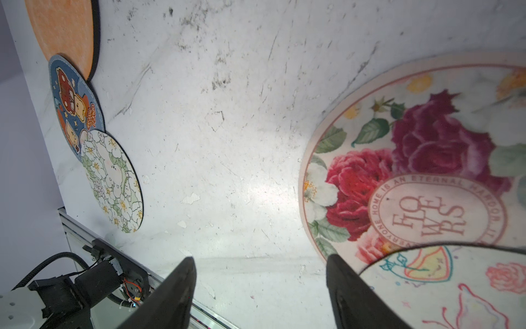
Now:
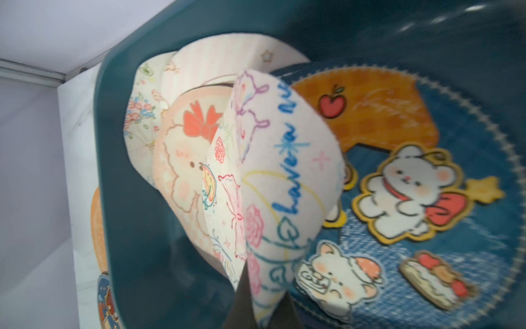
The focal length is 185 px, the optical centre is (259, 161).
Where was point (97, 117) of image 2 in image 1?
out of view
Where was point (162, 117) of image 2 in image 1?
out of view
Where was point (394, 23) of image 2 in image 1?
out of view
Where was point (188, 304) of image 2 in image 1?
out of view
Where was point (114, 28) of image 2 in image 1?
out of view
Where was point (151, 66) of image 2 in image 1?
out of view
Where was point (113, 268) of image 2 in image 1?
out of view
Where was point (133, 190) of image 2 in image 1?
out of view
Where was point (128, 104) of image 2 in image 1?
out of view
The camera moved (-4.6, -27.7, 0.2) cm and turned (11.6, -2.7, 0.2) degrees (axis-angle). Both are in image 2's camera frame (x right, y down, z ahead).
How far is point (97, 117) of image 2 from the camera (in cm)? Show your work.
In image 1: out of view, so can't triangulate
Estimated depth ≈ 17.3 cm
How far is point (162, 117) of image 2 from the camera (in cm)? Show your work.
In image 1: out of view, so can't triangulate
Estimated depth ≈ 19.1 cm
